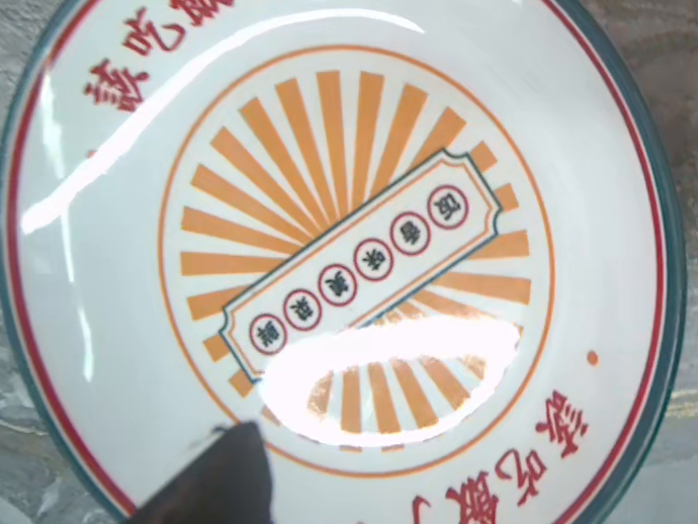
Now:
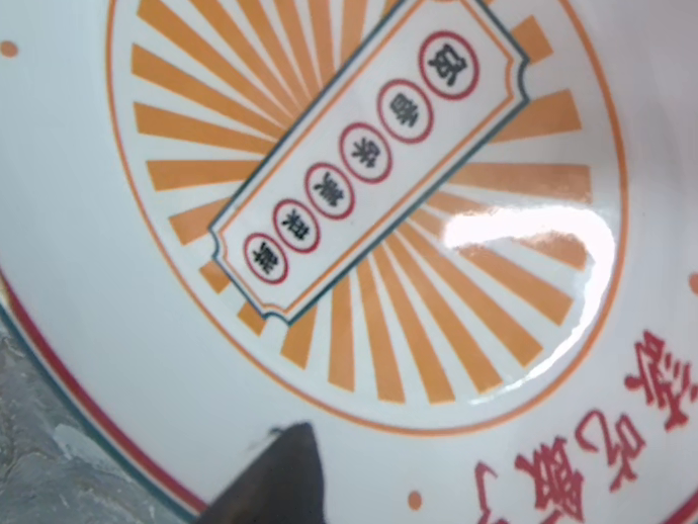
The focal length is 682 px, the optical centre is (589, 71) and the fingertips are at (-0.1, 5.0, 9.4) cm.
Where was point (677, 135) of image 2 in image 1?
[589, 264]
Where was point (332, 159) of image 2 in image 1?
[345, 261]
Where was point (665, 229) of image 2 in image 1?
[575, 322]
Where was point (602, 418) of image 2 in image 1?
[516, 454]
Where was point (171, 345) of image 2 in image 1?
[162, 403]
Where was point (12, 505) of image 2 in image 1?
out of view
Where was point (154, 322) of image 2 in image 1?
[150, 383]
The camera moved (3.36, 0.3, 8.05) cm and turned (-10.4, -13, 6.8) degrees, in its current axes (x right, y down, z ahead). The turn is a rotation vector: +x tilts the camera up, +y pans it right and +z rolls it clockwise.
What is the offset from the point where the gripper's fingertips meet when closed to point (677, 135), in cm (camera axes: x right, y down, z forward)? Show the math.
Same point in image 1: (589, 264)
Lens distortion: small
Corrected for the turn = (589, 264) rotated by (10.4, 13, -6.8) degrees = (760, 128)
Shift in x = 760 - 677 = 83 px
Pixels from centre = 760 - 589 = 171 px
Depth = (focal length * move right - pixels from centre * move ahead) / shift = (682 * 3.36 - 171 * 8.05) / 83 = (2291.52 - 1376.55) / 83 = 914.97 / 83 = 11.0 cm
Right of the camera = (x - centre x) * depth / focal length = (677 - 589) * 11.0 / 682 = 1.4 cm
Down from the camera = (y - centre y) * depth / focal length = (135 - 71) * 11.0 / 682 = 1.0 cm
From the fingertips = (right, down, depth) - fingertips = (1.4, 1.0, 11.0) - (-0.1, 5.0, 9.4) = (1.5, -4.0, 1.6) cm
Would the fingertips close on that exact spot? no
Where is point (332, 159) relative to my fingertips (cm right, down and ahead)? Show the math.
Same point in image 1: (345, 261)
Lens distortion: small
Corrected for the turn = (345, 261) rotated by (10.4, 13, -6.8) degrees = (529, 143)
Shift in x = 529 - 332 = 197 px
Pixels from centre = 529 - 589 = -60 px
Depth = (focal length * move right - pixels from centre * move ahead) / shift = (682 * 3.36 - (-60) * 8.05) / 197 = (2291.52 - (-483)) / 197 = 2774.52 / 197 = 14.1 cm
Right of the camera = (x - centre x) * depth / focal length = (332 - 589) * 14.1 / 682 = -5.3 cm
Down from the camera = (y - centre y) * depth / focal length = (159 - 71) * 14.1 / 682 = 1.8 cm
From the fingertips = (right, down, depth) - fingertips = (-5.3, 1.8, 14.1) - (-0.1, 5.0, 9.4) = (-5.2, -3.2, 4.7) cm
Would the fingertips close on that exact spot? no
